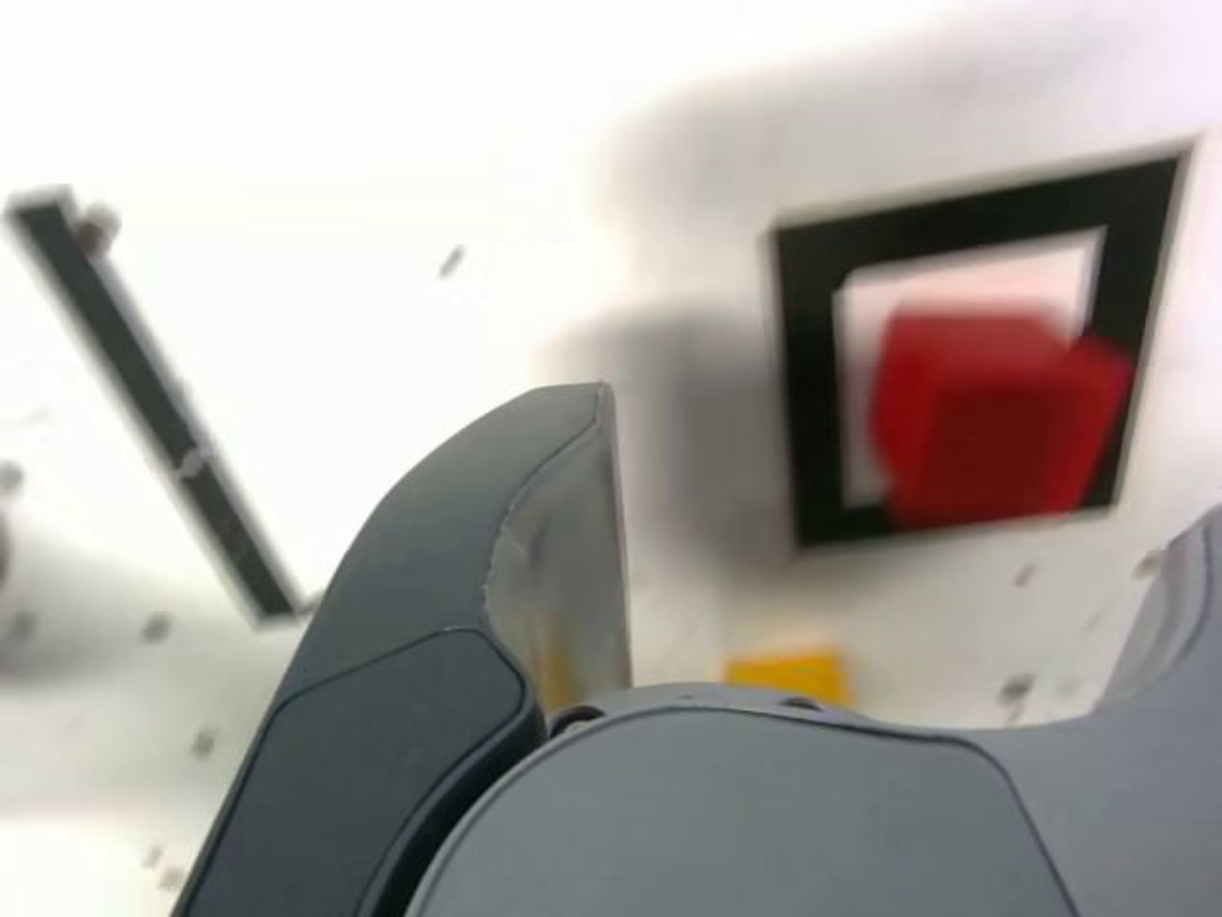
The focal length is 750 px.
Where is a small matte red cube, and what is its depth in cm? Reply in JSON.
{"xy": [990, 409], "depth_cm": 16.4}
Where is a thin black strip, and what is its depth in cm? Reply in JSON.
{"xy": [96, 304], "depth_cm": 20.2}
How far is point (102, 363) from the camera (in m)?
0.212
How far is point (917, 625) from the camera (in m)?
0.253
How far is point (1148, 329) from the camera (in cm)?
19.4
